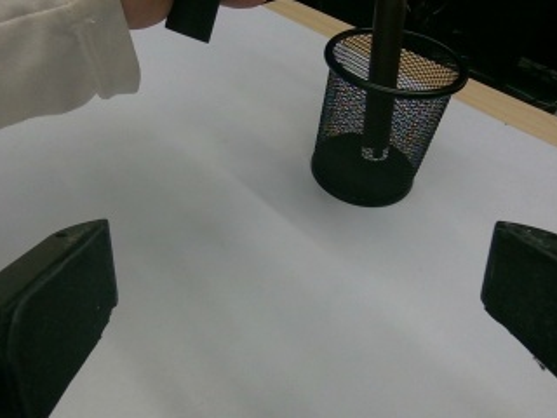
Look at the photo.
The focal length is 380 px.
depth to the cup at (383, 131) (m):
0.237
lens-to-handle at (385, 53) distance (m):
0.226
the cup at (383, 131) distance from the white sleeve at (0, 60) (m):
0.205
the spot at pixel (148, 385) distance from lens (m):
0.191
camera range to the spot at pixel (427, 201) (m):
0.295
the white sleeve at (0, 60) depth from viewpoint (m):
0.167
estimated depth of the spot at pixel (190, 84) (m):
0.383
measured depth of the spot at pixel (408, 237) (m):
0.269
